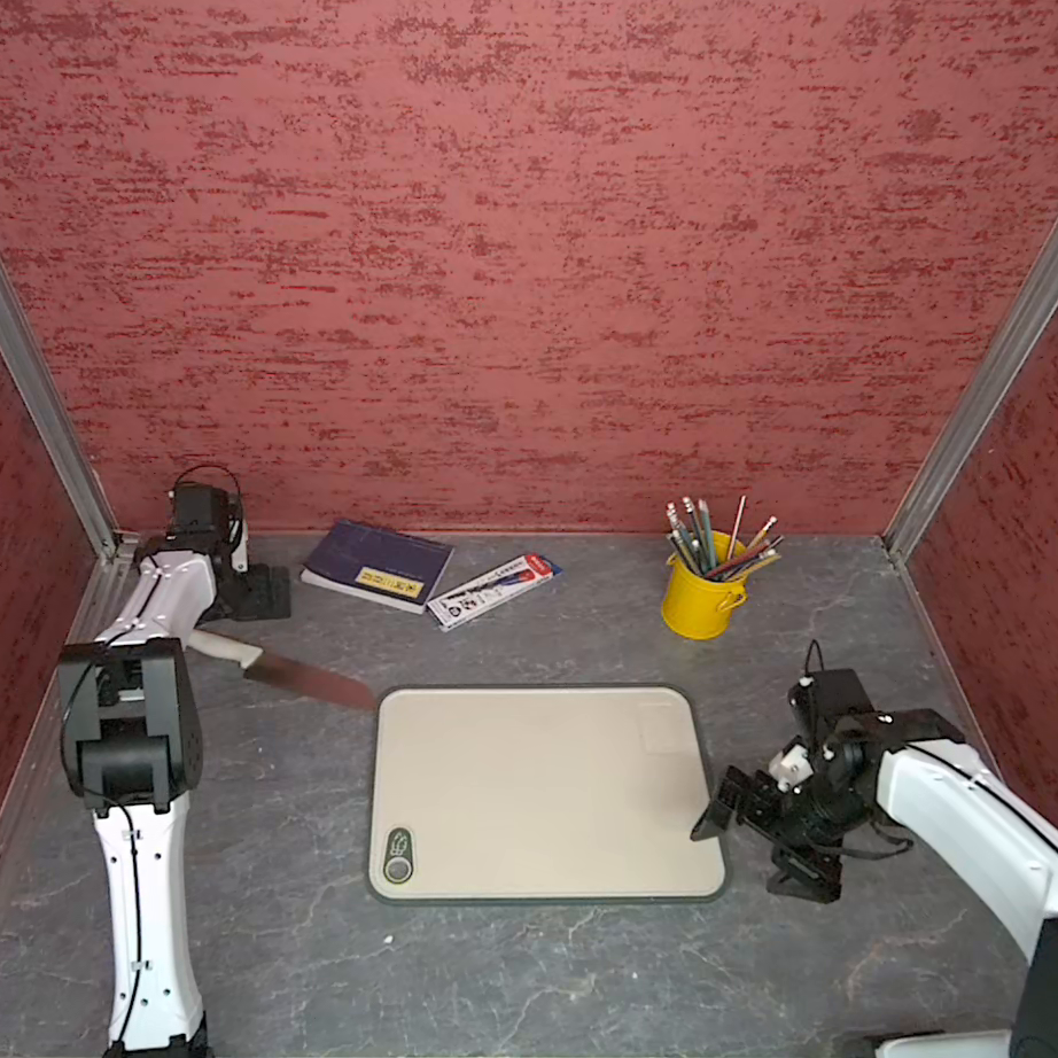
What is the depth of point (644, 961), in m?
0.85
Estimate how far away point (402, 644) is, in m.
1.11
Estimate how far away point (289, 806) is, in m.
0.96
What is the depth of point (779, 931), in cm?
87.9
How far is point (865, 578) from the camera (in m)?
1.19
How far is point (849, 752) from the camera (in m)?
0.64
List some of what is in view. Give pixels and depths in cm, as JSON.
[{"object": "beige cutting board green rim", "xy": [479, 795], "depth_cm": 95.9}, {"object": "coloured pencils bunch", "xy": [691, 531], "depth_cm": 107.2}, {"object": "white pen box", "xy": [514, 578], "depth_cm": 116.9}, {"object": "yellow metal pencil cup", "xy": [698, 607], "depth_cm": 107.1}, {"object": "dark blue notebook", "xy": [397, 570], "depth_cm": 117.9}]
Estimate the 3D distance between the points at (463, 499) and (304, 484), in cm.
23.0
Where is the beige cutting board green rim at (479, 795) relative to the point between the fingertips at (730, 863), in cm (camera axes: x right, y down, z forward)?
-25.5, -4.5, 11.2
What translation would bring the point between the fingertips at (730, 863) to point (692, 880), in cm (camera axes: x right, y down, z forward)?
-2.6, 3.3, 4.9
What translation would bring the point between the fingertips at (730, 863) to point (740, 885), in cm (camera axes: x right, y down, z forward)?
2.8, 4.0, 5.4
